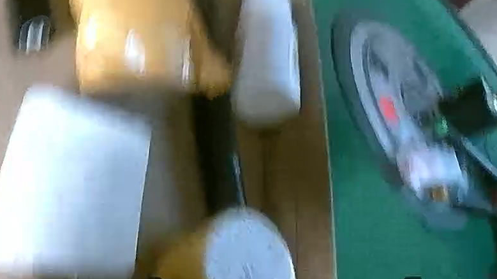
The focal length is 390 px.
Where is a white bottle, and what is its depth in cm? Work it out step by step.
Pixel: (265, 93)
Edges: (238, 54), (298, 54)
Span in the image = 298 - 238 = 60 px
Actual span ~ 2.8 cm
Distance = focal length * actual span / span in the image = 390 * 2.8 / 60 = 18.2 cm
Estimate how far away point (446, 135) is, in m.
0.35
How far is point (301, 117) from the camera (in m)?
0.18
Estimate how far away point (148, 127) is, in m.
0.15
